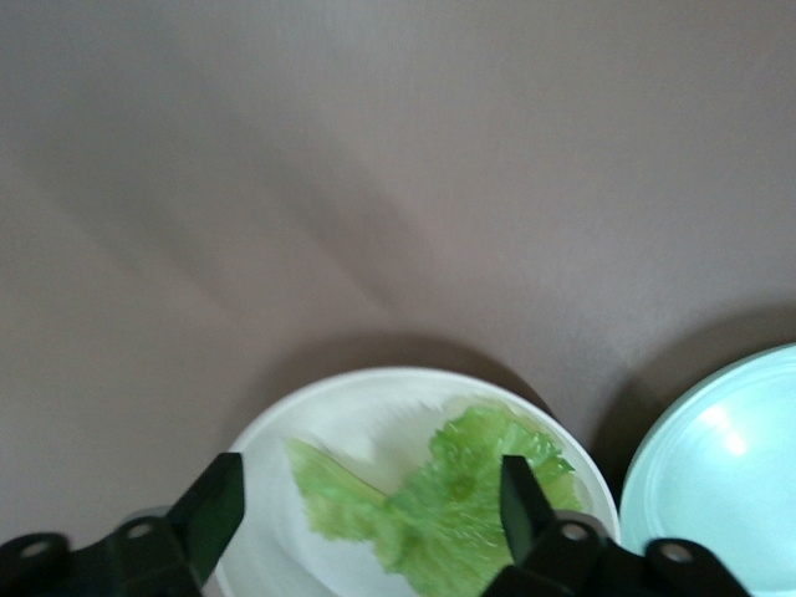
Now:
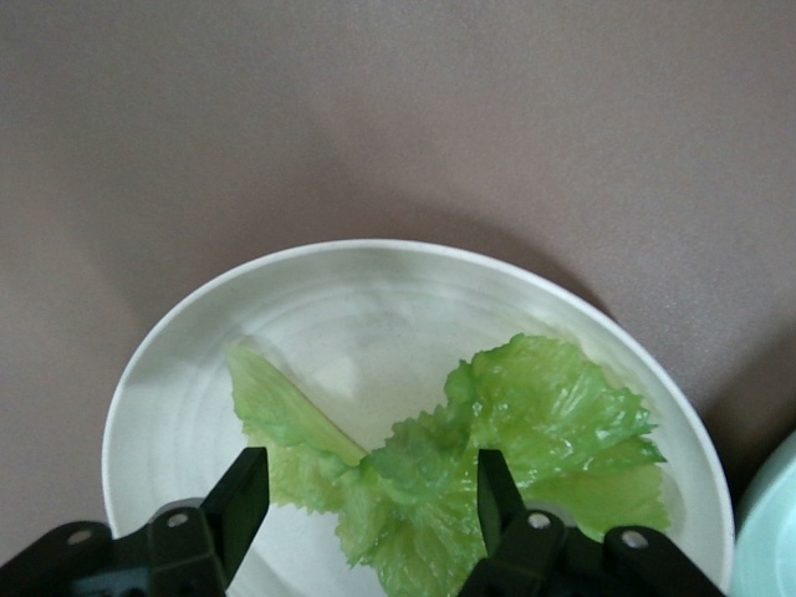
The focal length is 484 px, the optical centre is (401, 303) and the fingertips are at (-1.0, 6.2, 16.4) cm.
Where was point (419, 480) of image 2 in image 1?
[423, 508]
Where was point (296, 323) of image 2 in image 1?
[327, 419]
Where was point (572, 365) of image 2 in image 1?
[502, 424]
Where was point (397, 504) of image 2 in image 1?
[411, 526]
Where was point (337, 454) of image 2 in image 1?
[368, 500]
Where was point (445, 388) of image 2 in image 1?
[430, 448]
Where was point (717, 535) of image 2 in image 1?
[606, 510]
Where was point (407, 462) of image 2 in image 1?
[413, 498]
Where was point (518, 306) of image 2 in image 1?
[465, 391]
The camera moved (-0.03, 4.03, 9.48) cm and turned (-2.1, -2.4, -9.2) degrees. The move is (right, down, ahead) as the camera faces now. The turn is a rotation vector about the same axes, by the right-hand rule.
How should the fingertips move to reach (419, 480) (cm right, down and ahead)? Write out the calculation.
In image 1: (423, 508)
Lens distortion: small, but there's too little parallax to triangulate reliably
Estimated depth ≈ 16.6 cm
Right of the camera = (x - centre x) · depth / focal length = (419 - 401) · 16.6 / 484 = 0.6 cm
Down from the camera = (y - centre y) · depth / focal length = (480 - 303) · 16.6 / 484 = 6.1 cm
From the fingertips = (right, down, depth) - fingertips = (0.6, 6.1, 16.6) - (-1.0, 6.2, 16.4) = (1.6, -0.1, 0.2) cm
Would closing now pinch that exact spot? yes
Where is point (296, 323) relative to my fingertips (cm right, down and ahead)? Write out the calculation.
In image 1: (327, 419)
Lens distortion: small
Without the rotation = (327, 419) rotated by (2.1, 2.4, 9.2) degrees = (332, 388)
Disparity in y = 388 - 323 = 65 px
Pixels from centre = 388 - 303 = 85 px
Depth = (focal length · move down - pixels from centre · move ahead) / disparity = (484 · 4.03 - 85 · 9.48) / 65 = (1950.52 - 805.8) / 65 = 1144.72 / 65 = 17.6 cm
Right of the camera = (x - centre x) · depth / focal length = (296 - 401) · 17.6 / 484 = -3.8 cm
Down from the camera = (y - centre y) · depth / focal length = (323 - 303) · 17.6 / 484 = 0.7 cm
From the fingertips = (right, down, depth) - fingertips = (-3.8, 0.7, 17.6) - (-1.0, 6.2, 16.4) = (-2.8, -5.5, 1.2) cm
Would closing now pinch that exact spot? no
